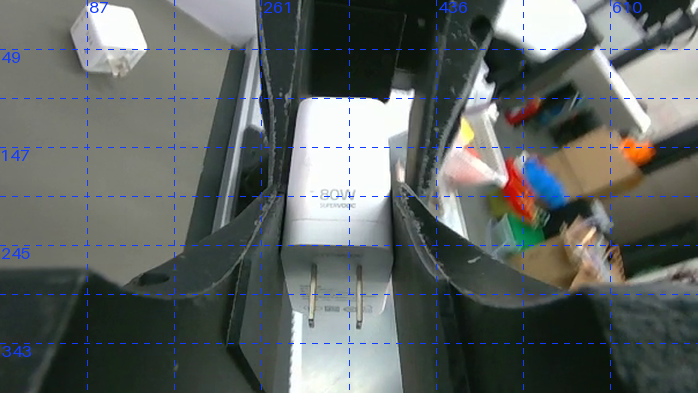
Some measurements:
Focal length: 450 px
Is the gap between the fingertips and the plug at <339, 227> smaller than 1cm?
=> No
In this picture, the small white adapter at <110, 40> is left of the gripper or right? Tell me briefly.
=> Left, that's it.
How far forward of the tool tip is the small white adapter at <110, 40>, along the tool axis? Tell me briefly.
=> About 30.8cm.
